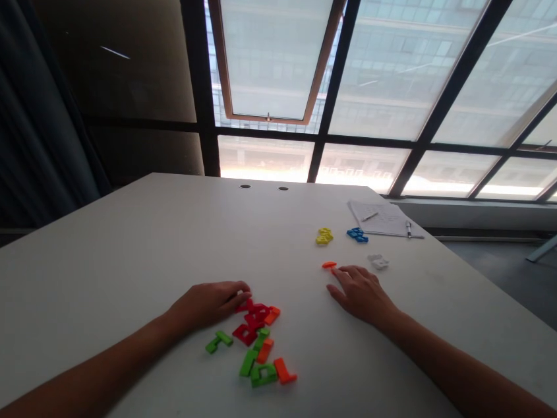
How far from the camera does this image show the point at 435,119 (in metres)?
1.502

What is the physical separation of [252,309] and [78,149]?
1.810m

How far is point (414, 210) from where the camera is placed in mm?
1736

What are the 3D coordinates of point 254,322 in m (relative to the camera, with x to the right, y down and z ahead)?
(-0.042, 0.268, 0.361)

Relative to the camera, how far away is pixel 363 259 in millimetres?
557

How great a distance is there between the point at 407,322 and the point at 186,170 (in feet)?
5.791

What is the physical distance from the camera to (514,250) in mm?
1882

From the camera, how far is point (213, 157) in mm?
1598

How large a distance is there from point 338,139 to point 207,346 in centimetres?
163.6

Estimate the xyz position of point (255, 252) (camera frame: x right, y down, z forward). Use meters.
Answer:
(-0.067, 0.172, 0.617)

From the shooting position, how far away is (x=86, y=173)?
1.548 m

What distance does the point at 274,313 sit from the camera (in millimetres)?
380

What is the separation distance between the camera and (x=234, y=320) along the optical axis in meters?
0.368

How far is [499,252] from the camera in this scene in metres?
1.874

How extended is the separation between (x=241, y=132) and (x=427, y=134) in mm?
1430

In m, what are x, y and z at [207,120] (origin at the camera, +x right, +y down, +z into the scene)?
(-0.490, -0.817, 1.467)

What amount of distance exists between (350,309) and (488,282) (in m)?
0.401
